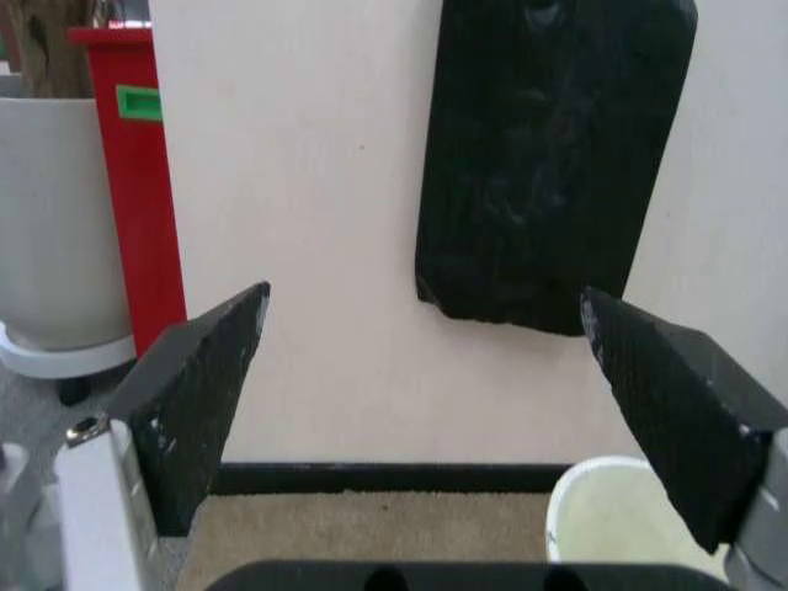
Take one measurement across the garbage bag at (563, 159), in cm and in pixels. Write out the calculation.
Real size ≈ 31.9 cm
Opposite edges: (428, 144), (657, 170)
Size in the image = sqrt((657 - 428)^2 + (170 - 144)^2) = 230 px
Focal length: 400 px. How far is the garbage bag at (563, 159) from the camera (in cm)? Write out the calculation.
Distance = focal length * real size / size in the image = 400 * 31.9 / 230 = 55.5 cm
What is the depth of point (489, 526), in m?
0.744
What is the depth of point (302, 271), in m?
0.636
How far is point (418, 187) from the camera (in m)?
0.606
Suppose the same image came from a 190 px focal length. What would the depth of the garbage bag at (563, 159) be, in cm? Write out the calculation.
Distance = focal length * real size / size in the image = 190 * 31.9 / 230 = 26.4 cm
